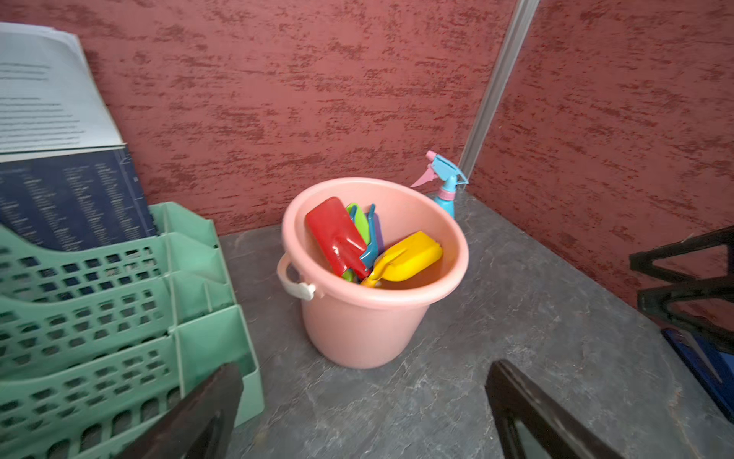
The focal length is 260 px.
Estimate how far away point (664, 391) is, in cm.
40.4
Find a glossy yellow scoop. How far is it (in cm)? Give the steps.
Pixel: (416, 252)
Edges: (390, 247), (408, 278)
Span in the image = sqrt((408 - 390)^2 + (278 - 247)^2) = 36 px
Real span: about 5.1 cm
Distance = focal length * real span / span in the image = 260 * 5.1 / 36 = 36.8 cm
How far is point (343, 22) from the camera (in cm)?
44.0
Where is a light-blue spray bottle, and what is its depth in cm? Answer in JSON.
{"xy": [442, 169], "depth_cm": 46.0}
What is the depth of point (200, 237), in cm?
47.6
